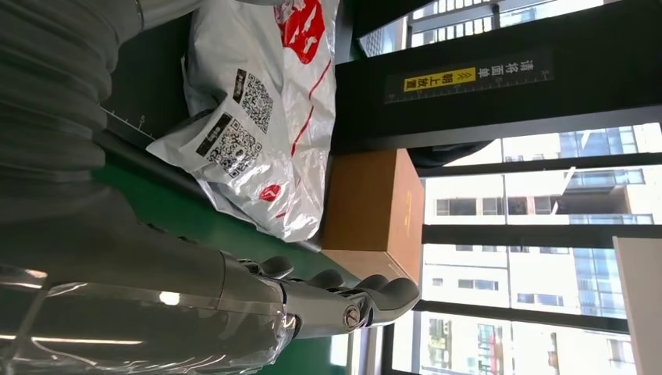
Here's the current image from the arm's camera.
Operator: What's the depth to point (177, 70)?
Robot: 11.0 inches
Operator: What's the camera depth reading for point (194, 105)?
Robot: 11.3 inches
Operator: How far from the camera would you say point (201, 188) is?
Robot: 11.9 inches
